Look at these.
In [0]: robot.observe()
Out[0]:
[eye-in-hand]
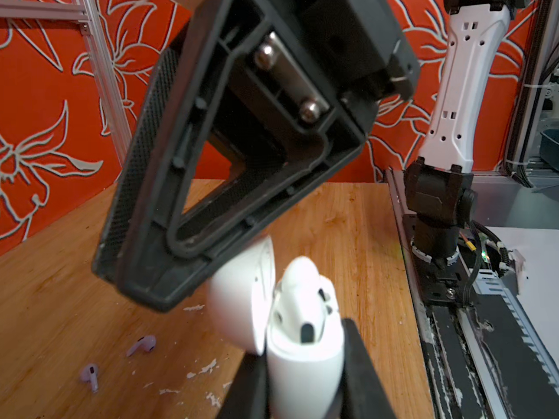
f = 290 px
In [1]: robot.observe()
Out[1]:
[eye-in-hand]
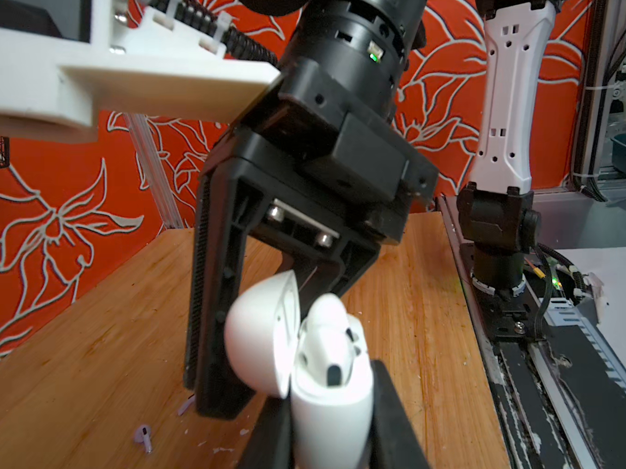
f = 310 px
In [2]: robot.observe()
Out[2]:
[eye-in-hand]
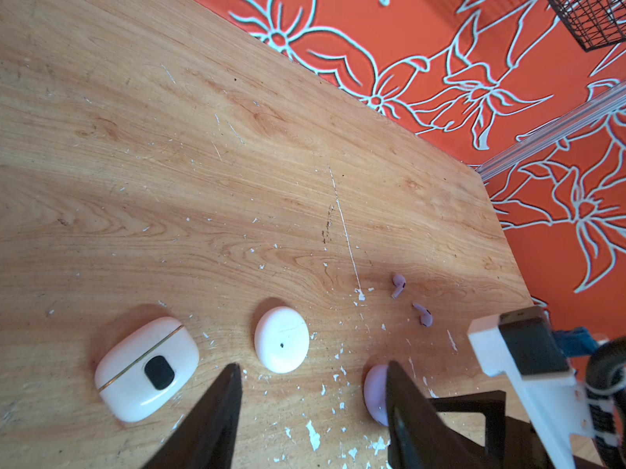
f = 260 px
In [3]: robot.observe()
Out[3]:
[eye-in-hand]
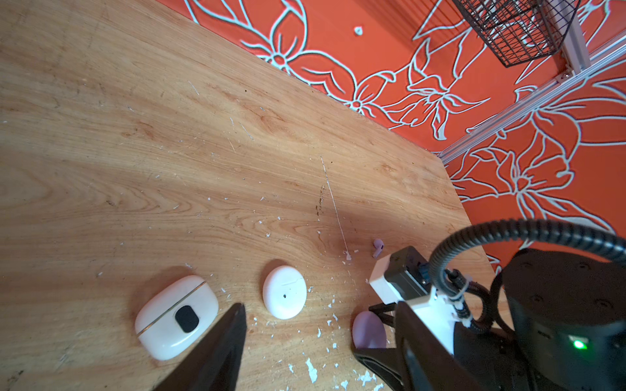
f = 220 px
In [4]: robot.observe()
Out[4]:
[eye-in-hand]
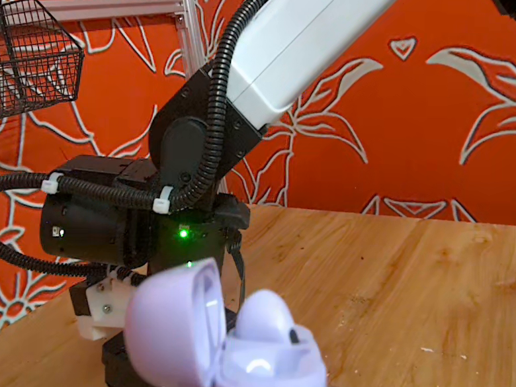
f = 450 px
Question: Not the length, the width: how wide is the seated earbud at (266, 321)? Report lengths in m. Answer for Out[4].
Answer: 0.011 m.

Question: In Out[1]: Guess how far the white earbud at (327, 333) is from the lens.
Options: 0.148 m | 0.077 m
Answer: 0.077 m

